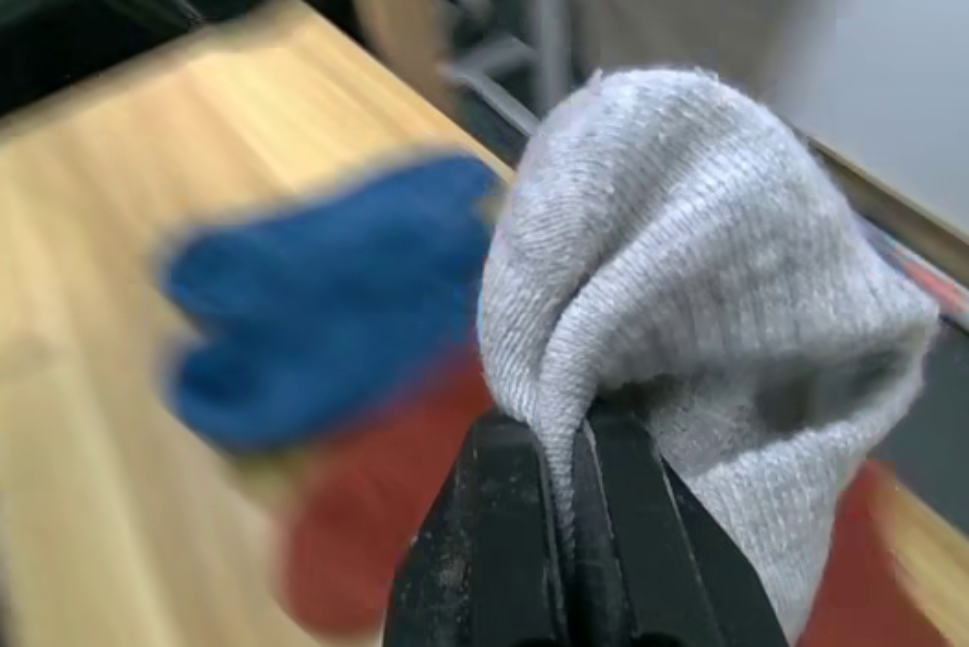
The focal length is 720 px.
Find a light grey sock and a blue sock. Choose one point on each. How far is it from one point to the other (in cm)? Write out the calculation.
Light grey sock: at (680, 264), depth ≈ 8.4 cm
Blue sock: at (328, 305), depth ≈ 32.1 cm
Difference in the image plane ≈ 9.2 cm
Depth difference = 32.1 - 8.4 = 23.7 cm
Distance = √(difference in the image plane² + depth difference²) = √(9.2² + 23.7²) = 25.4 cm
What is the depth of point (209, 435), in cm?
27.6
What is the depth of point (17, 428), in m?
0.321
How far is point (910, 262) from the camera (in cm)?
104.3
